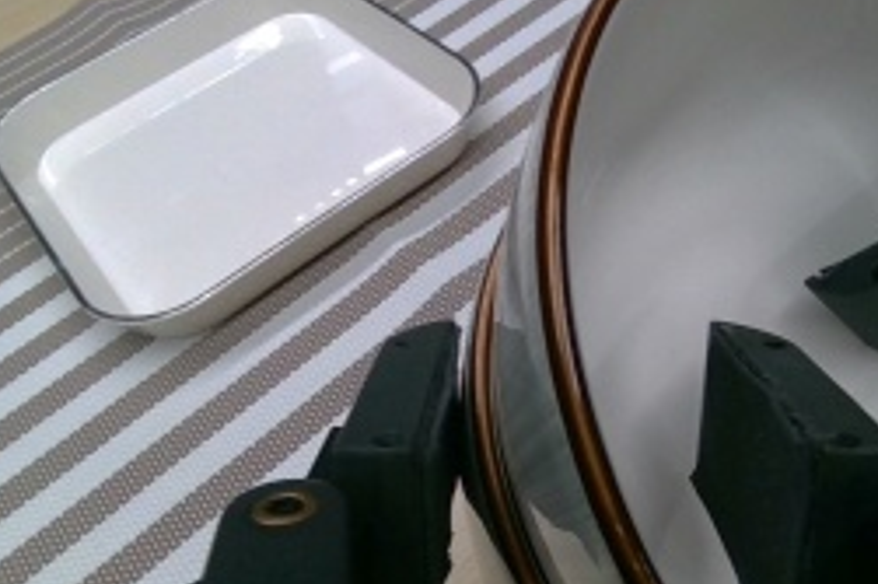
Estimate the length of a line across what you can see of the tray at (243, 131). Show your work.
True size ~ 15.1 cm
Opposite edges: (53, 253), (412, 29)
Size in the image = sqrt((412 - 53)**2 + (253 - 29)**2) = 423 px
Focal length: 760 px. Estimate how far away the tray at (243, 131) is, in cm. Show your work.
Depth = focal length * true size / size in the image = 760 * 15.1 / 423 = 27.1 cm
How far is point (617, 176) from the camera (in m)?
0.112
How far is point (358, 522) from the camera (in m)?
0.074
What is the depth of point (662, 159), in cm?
11.5
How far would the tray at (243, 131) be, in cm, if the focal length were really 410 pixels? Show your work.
Depth = focal length * true size / size in the image = 410 * 15.1 / 423 = 14.6 cm
